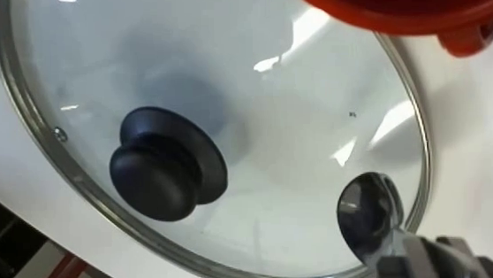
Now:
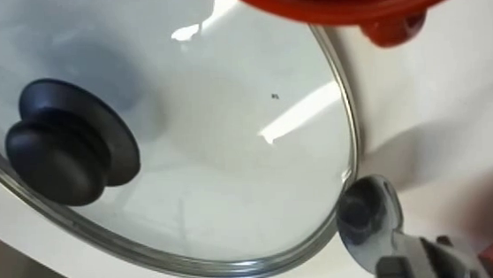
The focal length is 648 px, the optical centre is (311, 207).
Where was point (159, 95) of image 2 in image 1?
[243, 120]
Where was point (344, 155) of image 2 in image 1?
[416, 167]
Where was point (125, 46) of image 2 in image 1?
[214, 76]
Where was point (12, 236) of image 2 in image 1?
[102, 261]
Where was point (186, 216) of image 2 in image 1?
[266, 235]
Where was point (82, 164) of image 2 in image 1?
[178, 182]
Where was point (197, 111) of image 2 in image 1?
[278, 134]
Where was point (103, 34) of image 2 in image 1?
[194, 66]
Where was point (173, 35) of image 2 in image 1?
[255, 67]
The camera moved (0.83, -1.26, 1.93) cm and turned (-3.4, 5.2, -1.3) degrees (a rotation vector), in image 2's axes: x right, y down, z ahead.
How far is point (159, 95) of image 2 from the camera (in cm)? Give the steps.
In image 1: (243, 120)
Lens distortion: small
Without the rotation = (243, 120) rotated by (3.4, -5.2, 1.3) degrees = (184, 77)
Disparity in x = 184 − 159 = 25 px
Pixels from centre = 184 − 311 = -127 px
Depth = (focal length × move right − pixels from centre × move ahead) ÷ disparity = (648 × 0.83 − (-127) × 1.93) ÷ 25 = (537.84 − (-245.11)) ÷ 25 = 782.95 ÷ 25 = 31.3 cm
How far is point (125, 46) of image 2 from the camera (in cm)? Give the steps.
In image 1: (214, 76)
Lens distortion: small
Without the rotation = (214, 76) rotated by (3.4, -5.2, 1.3) degrees = (155, 30)
Disparity in x = 155 − 125 = 30 px
Pixels from centre = 155 − 311 = -156 px
Depth = (focal length × move right − pixels from centre × move ahead) ÷ disparity = (648 × 0.83 − (-156) × 1.93) ÷ 30 = (537.84 − (-301.08)) ÷ 30 = 838.92 ÷ 30 = 28.0 cm
